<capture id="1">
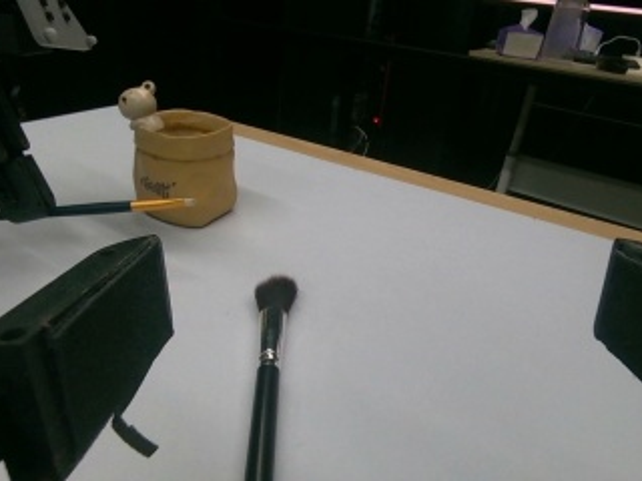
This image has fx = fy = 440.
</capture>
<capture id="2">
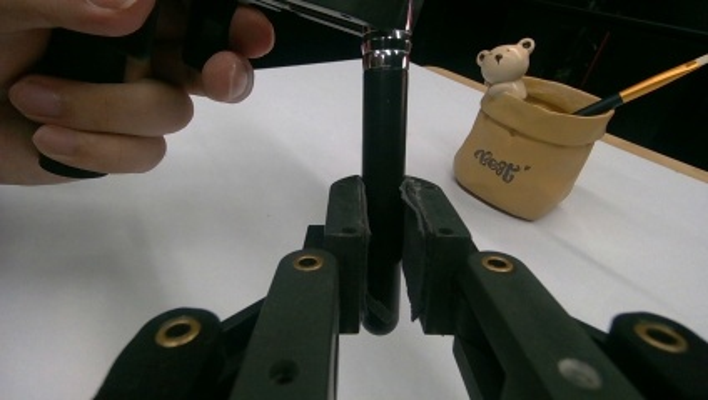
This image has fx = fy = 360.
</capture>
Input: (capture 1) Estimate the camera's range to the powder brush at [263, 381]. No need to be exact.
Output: roughly 21 centimeters
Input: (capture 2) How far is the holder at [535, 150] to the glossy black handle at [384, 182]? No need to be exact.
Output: roughly 17 centimeters
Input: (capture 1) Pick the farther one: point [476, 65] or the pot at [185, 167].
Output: point [476, 65]
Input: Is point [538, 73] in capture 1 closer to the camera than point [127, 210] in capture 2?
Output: no
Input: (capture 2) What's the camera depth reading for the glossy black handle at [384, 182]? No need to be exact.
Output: roughly 9 centimeters
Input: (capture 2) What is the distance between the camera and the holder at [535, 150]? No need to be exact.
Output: roughly 22 centimeters
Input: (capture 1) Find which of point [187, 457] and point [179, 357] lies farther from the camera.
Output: point [179, 357]
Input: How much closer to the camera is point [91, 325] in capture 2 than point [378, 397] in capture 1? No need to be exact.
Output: 7 centimeters
